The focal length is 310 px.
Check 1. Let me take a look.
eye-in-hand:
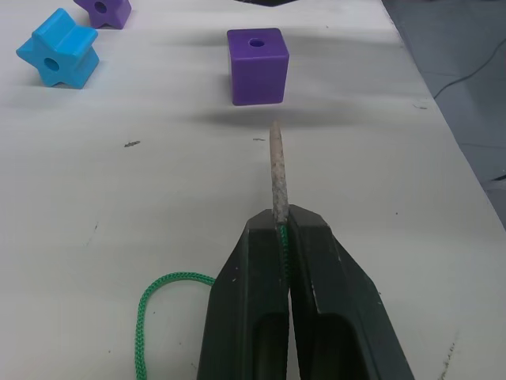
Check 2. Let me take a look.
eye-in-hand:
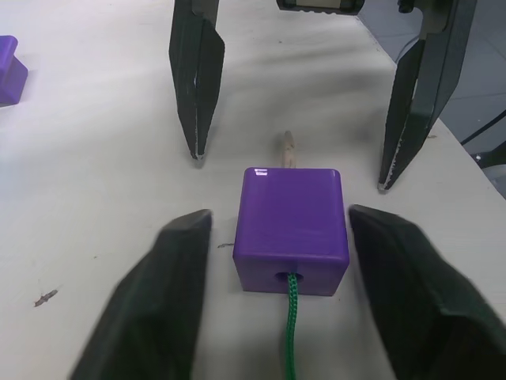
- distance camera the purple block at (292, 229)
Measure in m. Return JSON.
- {"result_m": 0.080}
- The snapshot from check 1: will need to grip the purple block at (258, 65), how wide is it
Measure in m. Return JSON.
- {"result_m": 0.029}
